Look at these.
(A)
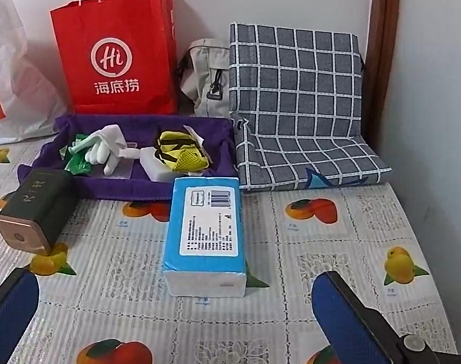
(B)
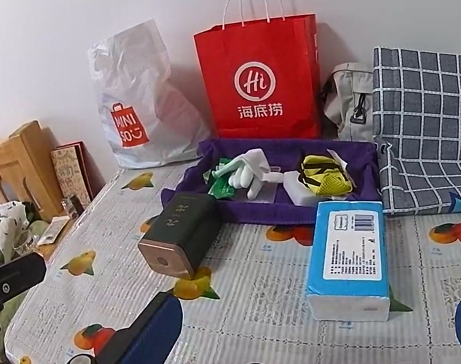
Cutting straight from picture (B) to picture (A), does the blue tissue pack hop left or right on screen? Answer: left
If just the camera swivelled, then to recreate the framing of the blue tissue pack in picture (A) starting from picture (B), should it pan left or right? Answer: right
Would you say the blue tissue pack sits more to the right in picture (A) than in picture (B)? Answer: no
